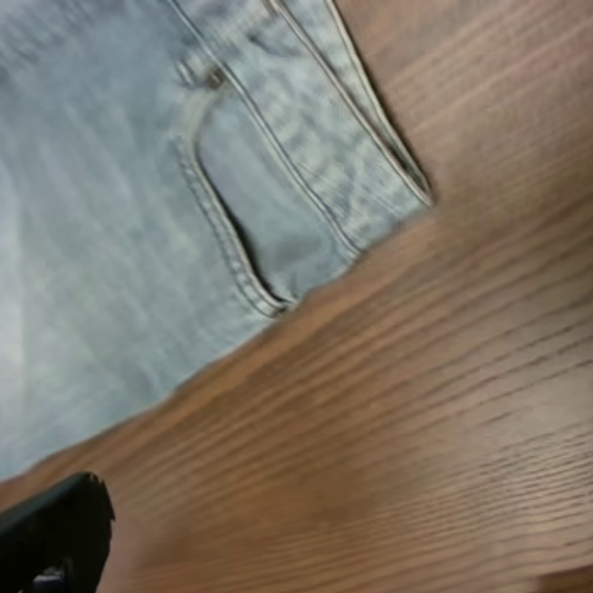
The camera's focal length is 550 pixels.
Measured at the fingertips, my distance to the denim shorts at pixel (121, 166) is two hundred forty-nine millimetres.
